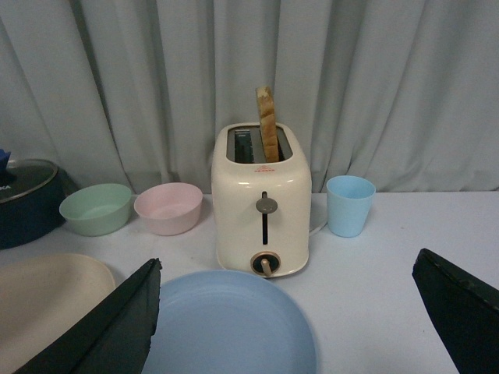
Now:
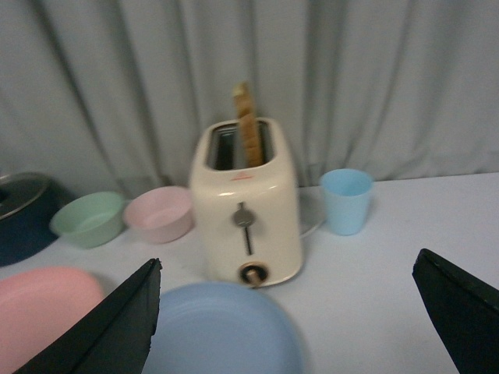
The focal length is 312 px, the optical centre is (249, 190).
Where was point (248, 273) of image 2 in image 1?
[262, 262]
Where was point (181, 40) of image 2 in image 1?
[208, 44]
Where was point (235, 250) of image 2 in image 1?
[251, 239]
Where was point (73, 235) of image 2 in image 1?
[79, 223]
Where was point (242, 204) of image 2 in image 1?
[263, 193]
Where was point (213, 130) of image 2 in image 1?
[229, 130]
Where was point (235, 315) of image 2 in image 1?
[245, 303]
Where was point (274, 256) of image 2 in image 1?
[285, 248]
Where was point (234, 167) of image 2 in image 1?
[253, 162]
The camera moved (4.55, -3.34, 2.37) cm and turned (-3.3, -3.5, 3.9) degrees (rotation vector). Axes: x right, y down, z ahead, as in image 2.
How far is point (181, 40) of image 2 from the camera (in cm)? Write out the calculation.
In image 1: (208, 44)
Lens distortion: small
Without the rotation = (208, 44) rotated by (3.3, 3.5, -3.9) degrees = (216, 25)
Shift in x = 216 - 181 = 35 px
Pixels from centre = 216 - 249 = -33 px
Depth = (focal length × move right - pixels from centre × move ahead) / shift = (312 × 4.55 - (-33) × 2.37) / 35 = (1419.6 - (-78.21)) / 35 = 1497.81 / 35 = 42.8 cm
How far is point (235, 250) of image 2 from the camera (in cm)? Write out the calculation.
In image 1: (251, 239)
Lens distortion: small
Without the rotation = (251, 239) rotated by (3.3, 3.5, -3.9) degrees = (273, 220)
Shift in x = 273 - 235 = 38 px
Pixels from centre = 273 - 249 = 24 px
Depth = (focal length × move right - pixels from centre × move ahead) / shift = (312 × 4.55 - 24 × 2.37) / 38 = (1419.6 - 56.88) / 38 = 1362.72 / 38 = 35.9 cm
